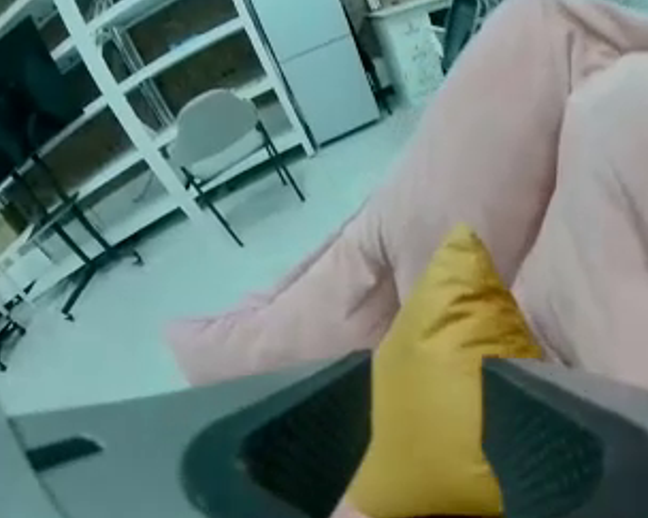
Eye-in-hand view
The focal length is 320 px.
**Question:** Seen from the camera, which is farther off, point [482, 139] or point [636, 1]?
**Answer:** point [636, 1]

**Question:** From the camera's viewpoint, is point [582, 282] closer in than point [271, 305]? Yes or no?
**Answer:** Yes

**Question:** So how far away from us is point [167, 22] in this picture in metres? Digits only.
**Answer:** 2.1

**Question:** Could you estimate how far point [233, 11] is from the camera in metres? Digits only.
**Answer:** 2.1

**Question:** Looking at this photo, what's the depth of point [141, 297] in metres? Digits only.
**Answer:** 2.0

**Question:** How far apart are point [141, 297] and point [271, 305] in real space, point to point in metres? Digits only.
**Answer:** 1.9

